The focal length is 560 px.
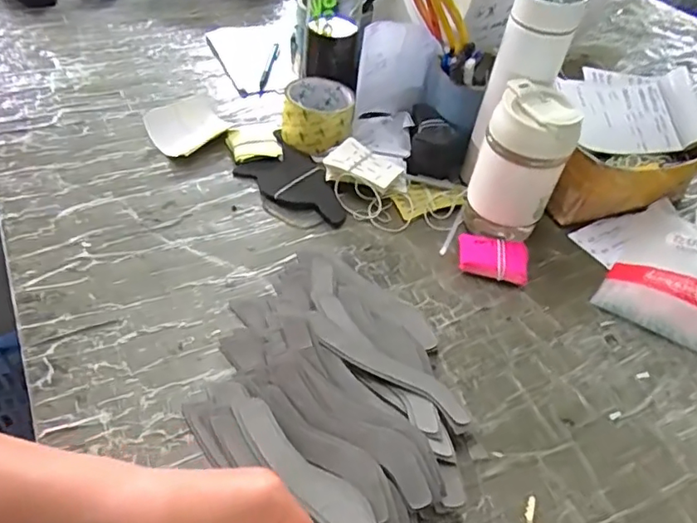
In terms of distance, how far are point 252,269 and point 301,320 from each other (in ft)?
0.39

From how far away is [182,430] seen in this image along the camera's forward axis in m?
0.43

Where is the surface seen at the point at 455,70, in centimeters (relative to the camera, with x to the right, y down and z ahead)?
(11.7, -20.9, 62.3)

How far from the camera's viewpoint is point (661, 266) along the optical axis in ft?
1.89

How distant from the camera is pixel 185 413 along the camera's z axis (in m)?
0.43

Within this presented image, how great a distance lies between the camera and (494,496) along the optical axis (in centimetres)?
42.7

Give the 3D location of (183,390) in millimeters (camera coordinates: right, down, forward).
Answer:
(-136, 107, 457)

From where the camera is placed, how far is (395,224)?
626 mm

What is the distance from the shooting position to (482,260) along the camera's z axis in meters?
0.58

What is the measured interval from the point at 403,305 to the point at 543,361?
13.6 centimetres

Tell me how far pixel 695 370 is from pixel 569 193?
0.698 feet

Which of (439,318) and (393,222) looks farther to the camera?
(393,222)

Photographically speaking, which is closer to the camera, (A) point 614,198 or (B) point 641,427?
(B) point 641,427

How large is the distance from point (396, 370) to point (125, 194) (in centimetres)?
36.3

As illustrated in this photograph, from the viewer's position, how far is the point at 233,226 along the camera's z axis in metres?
0.60

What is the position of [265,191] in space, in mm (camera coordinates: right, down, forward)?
(-94, -80, 634)

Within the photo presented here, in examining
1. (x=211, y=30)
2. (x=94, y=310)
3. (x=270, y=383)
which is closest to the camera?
(x=270, y=383)

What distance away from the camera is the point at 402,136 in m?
0.71

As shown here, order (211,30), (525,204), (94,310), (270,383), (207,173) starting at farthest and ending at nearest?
1. (211,30)
2. (207,173)
3. (525,204)
4. (94,310)
5. (270,383)

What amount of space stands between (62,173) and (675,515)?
2.208 feet

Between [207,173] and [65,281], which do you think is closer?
[65,281]

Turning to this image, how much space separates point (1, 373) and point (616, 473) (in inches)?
28.33

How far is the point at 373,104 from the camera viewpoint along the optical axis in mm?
725
